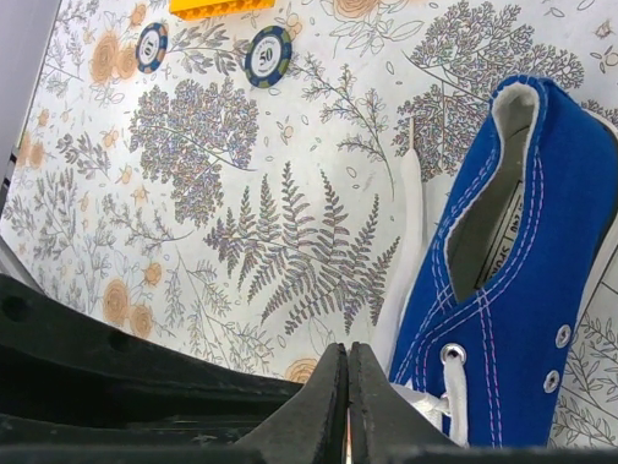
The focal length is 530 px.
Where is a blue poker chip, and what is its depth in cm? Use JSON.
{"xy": [266, 63], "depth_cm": 34.0}
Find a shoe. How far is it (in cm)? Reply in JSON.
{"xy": [536, 216], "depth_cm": 17.3}
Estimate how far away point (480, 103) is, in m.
0.256
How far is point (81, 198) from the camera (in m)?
0.478
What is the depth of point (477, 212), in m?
0.196
